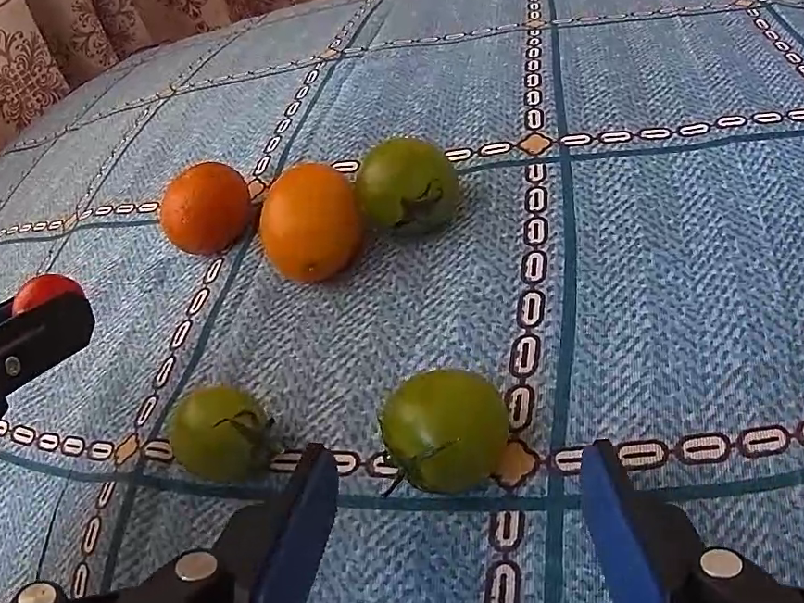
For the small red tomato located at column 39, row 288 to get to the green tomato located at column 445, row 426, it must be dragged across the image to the right.
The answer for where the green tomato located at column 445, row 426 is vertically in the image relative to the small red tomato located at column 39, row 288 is down.
